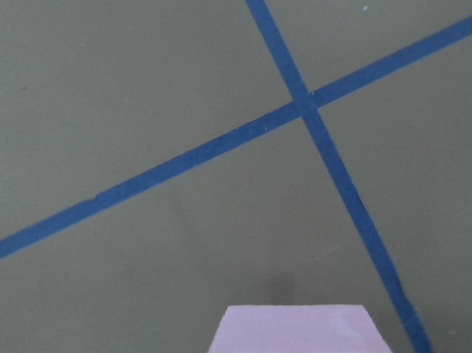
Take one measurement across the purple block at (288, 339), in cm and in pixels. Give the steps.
Actual size ≈ 6.5 cm
Edges: (214, 339), (382, 339)
Size in the image = 382 − 214 = 168 px
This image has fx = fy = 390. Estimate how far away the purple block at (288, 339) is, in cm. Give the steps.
Distance = focal length × actual size ÷ size in the image = 390 × 6.5 ÷ 168 = 15.1 cm
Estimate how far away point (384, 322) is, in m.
0.224
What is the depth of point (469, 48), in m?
0.230
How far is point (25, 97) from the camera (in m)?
0.230
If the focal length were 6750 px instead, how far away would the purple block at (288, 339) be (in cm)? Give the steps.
Distance = focal length × actual size ÷ size in the image = 6750 × 6.5 ÷ 168 = 261.2 cm
